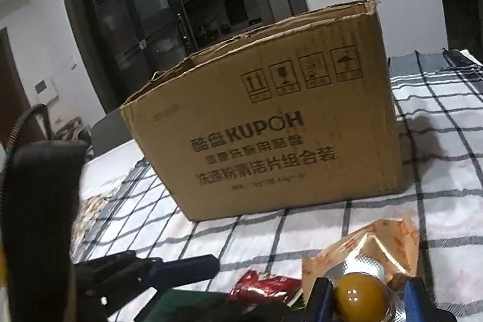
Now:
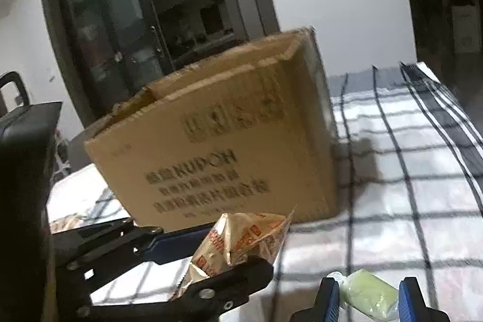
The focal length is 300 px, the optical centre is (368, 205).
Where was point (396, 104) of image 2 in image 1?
[446, 87]
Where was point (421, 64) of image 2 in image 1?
[464, 51]
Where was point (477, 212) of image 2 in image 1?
out of view
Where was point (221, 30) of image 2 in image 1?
[246, 21]
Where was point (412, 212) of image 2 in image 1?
[482, 188]
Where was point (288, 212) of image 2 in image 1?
[352, 185]
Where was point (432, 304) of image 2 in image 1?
out of view
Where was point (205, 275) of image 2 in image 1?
moved
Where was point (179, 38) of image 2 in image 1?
[203, 28]
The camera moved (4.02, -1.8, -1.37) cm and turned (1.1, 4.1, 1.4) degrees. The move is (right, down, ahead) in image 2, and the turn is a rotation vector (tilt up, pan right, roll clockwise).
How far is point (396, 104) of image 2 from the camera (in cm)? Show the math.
Match in image 1: (446, 87)
Lens distortion: too large to triangulate
Estimated depth ≈ 43.9 cm
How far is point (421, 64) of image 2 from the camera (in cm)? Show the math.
Match in image 1: (464, 51)
Lens distortion: too large to triangulate
Estimated depth ≈ 56.9 cm
